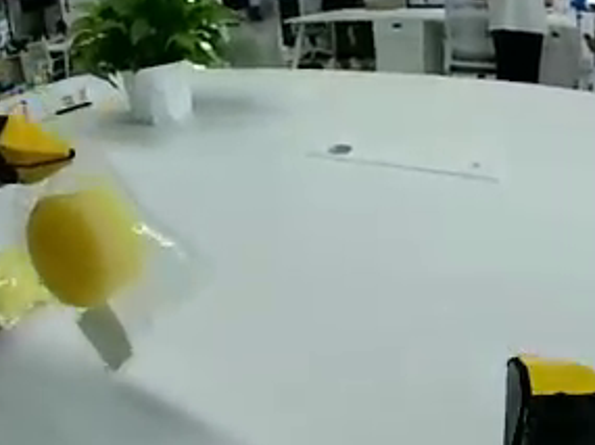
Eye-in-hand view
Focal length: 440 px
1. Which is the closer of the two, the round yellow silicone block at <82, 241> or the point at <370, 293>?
The round yellow silicone block at <82, 241>
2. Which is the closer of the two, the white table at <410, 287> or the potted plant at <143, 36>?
The white table
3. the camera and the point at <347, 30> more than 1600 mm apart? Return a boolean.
True
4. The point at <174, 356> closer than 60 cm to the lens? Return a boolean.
True
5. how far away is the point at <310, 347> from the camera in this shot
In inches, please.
12.9 in
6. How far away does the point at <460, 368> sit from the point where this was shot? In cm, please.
29.2 cm
